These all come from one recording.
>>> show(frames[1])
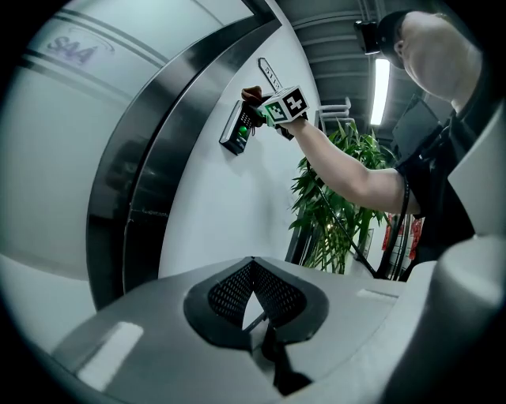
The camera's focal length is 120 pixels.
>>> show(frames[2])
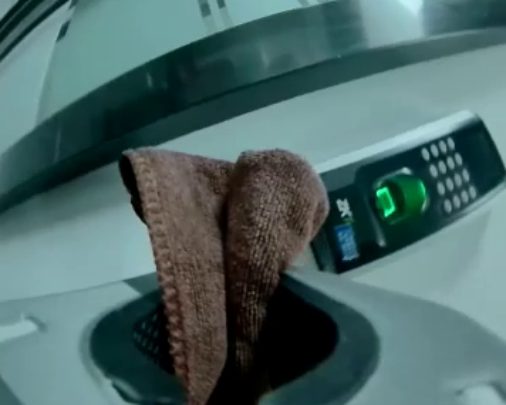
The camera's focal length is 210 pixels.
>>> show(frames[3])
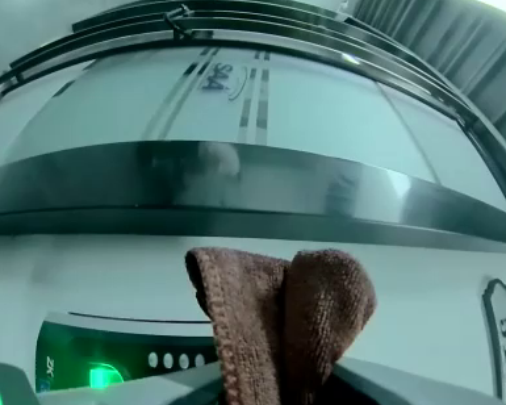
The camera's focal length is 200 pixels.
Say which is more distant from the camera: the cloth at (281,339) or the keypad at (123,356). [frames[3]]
keypad

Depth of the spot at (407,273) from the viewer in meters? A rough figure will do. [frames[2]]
0.17

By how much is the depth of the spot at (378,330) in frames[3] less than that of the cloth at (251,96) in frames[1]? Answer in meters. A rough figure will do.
0.16

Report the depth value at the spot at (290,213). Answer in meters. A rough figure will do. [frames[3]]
0.16

